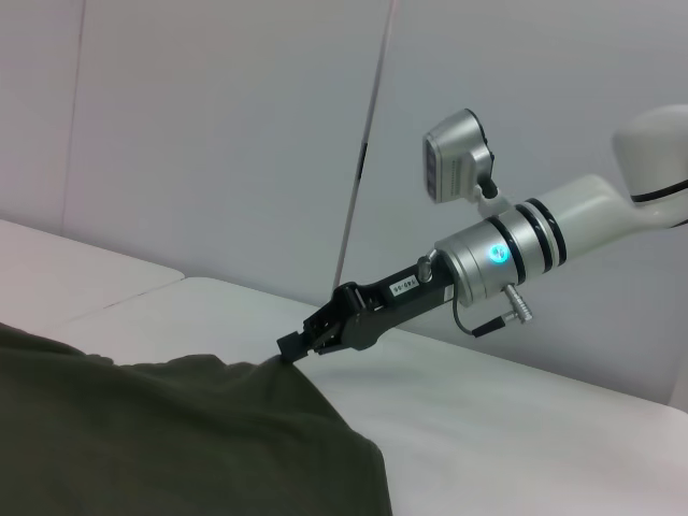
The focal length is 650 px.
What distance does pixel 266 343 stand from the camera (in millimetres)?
642

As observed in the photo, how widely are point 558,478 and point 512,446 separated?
0.047 m

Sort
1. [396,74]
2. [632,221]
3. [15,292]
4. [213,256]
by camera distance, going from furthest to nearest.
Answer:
1. [213,256]
2. [396,74]
3. [15,292]
4. [632,221]

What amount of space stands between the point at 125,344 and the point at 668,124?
18.40 inches

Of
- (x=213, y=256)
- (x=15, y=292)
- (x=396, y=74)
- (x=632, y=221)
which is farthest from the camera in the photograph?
(x=213, y=256)

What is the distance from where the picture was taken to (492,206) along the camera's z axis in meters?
0.527

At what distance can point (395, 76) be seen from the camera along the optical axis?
2.434ft

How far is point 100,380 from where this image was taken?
48.4cm

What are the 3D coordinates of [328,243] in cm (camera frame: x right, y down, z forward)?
(-1.0, -2.3, 80.0)

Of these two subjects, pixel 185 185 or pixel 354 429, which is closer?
pixel 354 429

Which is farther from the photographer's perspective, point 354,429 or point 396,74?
point 396,74

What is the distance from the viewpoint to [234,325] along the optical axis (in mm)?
677

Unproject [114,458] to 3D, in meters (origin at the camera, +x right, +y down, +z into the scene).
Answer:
(-0.133, 0.118, 0.396)

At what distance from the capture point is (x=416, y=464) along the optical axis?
0.468 m

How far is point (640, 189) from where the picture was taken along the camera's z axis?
0.495 metres

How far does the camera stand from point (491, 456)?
19.85 inches

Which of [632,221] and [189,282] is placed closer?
[632,221]

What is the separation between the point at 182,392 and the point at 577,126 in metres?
0.495

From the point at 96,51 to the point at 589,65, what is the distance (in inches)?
23.07

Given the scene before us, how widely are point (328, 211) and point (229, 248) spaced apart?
0.458 feet

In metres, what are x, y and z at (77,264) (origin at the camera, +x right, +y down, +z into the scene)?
(-0.303, 0.003, 0.772)

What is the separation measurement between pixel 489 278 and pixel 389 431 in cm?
14.1

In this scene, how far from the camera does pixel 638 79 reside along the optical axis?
26.73 inches
